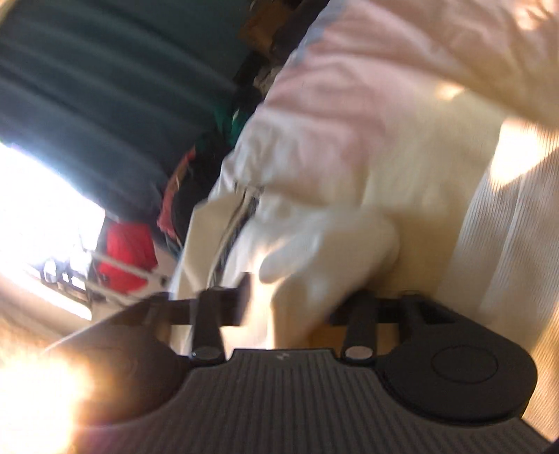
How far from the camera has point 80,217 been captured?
50.64 inches

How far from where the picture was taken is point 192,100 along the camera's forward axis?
4.089ft

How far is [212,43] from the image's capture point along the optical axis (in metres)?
1.186

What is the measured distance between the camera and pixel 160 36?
105.9cm

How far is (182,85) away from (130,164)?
1.680 ft

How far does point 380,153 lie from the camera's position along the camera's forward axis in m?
0.159

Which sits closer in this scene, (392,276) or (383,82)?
(392,276)

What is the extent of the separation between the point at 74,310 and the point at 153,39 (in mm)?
1806

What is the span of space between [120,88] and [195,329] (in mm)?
1503

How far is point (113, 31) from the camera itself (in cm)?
92.3

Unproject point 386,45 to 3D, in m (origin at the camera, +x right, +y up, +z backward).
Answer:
(0.094, 0.159, -0.186)

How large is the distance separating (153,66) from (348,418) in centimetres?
154.7

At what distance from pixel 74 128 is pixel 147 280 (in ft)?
3.016

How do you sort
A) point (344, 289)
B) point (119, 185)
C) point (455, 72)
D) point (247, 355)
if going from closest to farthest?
1. point (247, 355)
2. point (344, 289)
3. point (455, 72)
4. point (119, 185)

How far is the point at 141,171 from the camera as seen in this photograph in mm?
1211

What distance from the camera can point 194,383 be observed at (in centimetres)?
4.6

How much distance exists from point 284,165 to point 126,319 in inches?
8.42

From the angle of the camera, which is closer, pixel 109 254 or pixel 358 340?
pixel 358 340

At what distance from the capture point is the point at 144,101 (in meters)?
1.140

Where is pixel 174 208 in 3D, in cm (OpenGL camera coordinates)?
(-40.6, 3.8, -90.3)

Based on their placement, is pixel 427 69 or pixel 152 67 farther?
pixel 152 67

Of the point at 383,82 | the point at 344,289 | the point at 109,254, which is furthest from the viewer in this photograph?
the point at 109,254

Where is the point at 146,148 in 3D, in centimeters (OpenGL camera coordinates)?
(-73.5, 37.5, -121.6)
